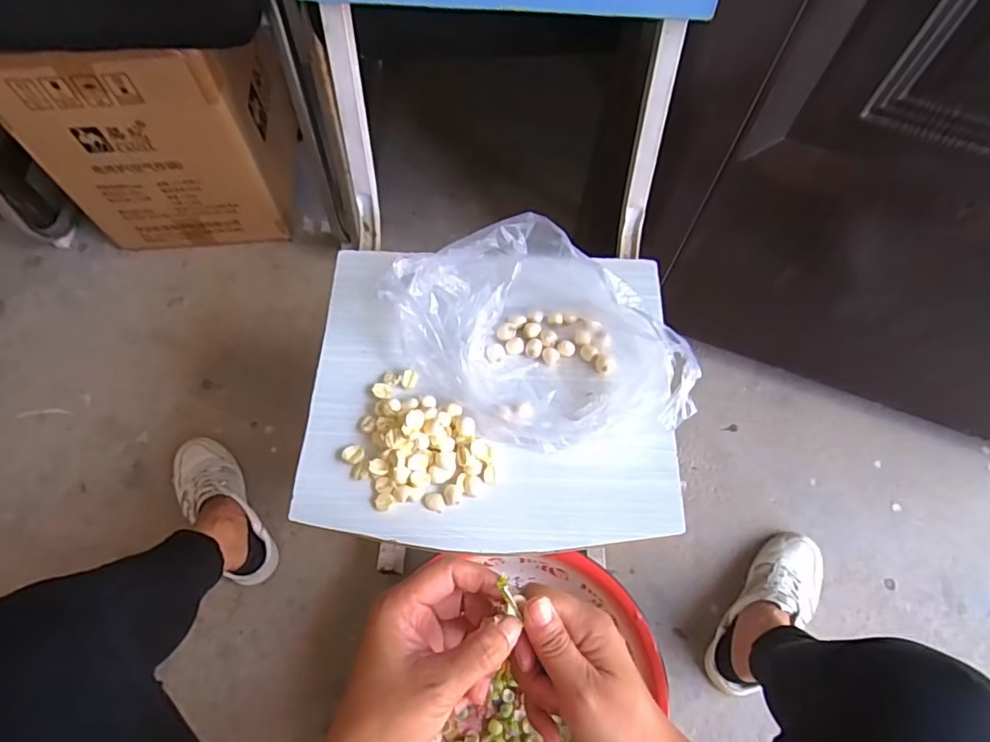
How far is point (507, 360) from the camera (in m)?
0.435
